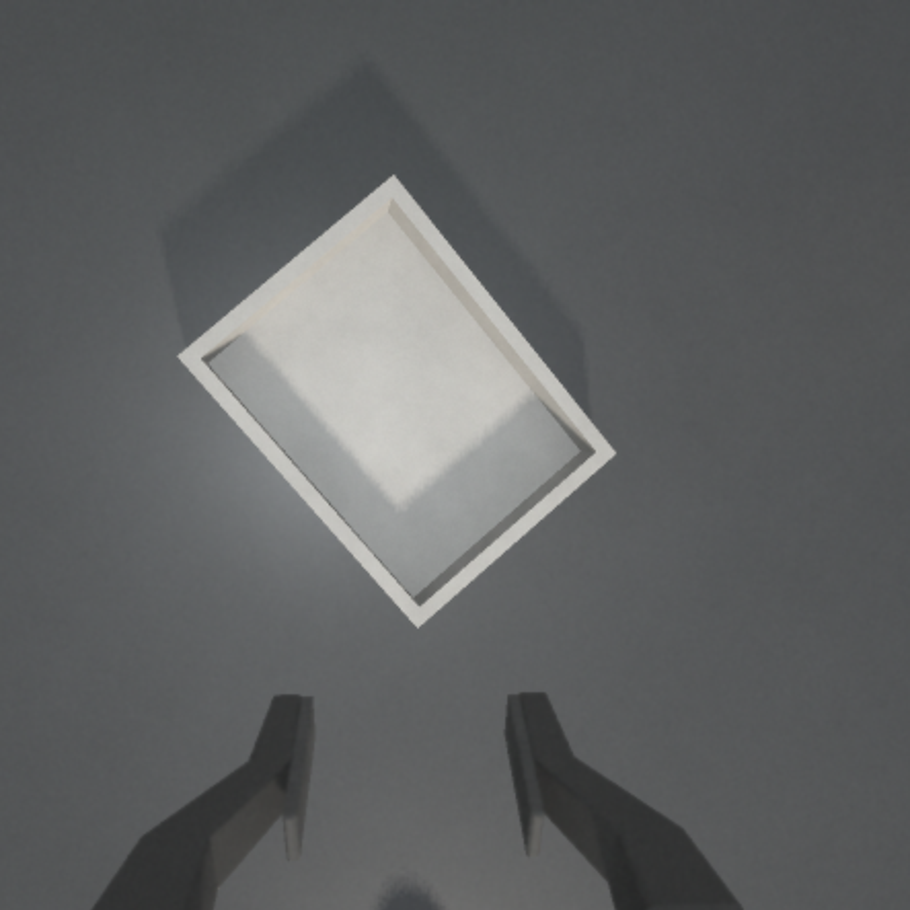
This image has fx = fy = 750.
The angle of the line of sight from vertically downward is 10°.
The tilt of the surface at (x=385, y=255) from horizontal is 0°.
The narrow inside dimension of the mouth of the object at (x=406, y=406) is 10 centimeters.
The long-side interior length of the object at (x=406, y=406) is 13 centimeters.
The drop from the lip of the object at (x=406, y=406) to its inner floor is 2 centimeters.
